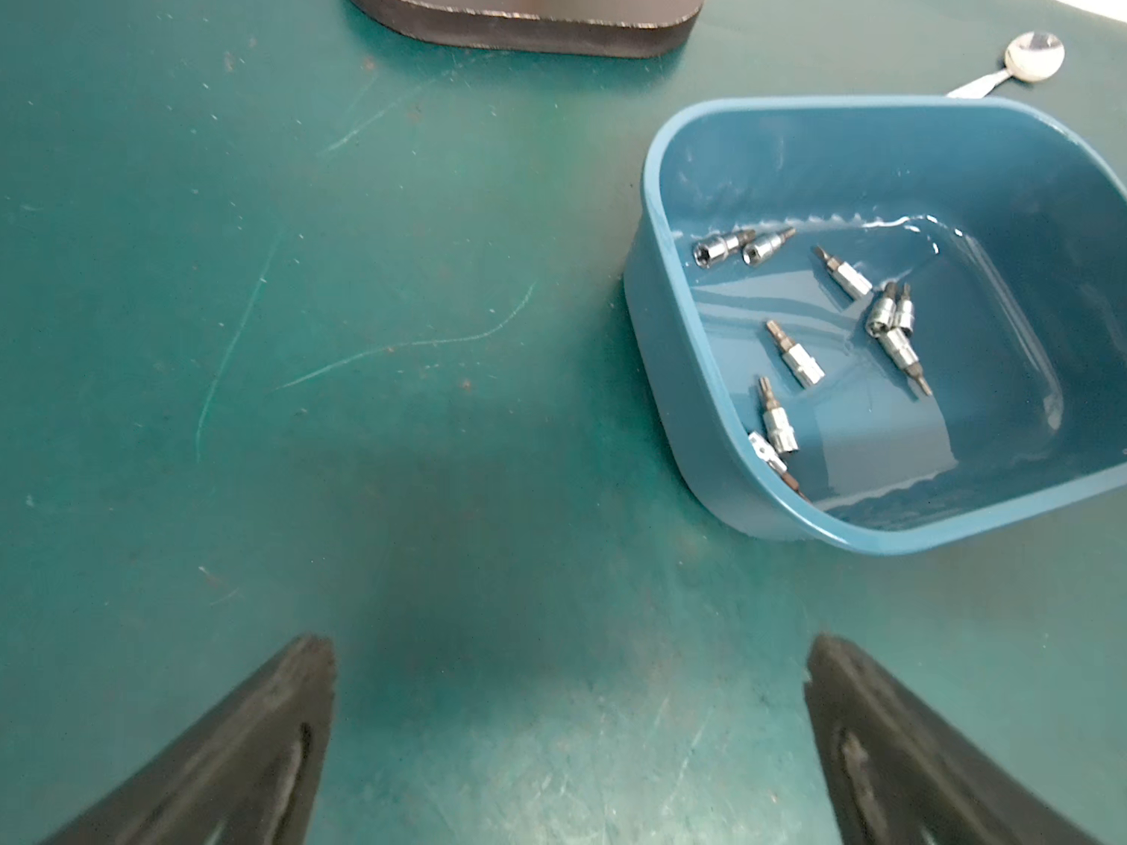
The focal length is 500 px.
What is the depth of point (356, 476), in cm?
17.9
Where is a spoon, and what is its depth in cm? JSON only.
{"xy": [1035, 54], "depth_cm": 36.9}
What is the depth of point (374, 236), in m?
0.216
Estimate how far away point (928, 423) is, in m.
0.235
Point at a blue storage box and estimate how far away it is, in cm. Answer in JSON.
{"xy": [1069, 336], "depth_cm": 24.5}
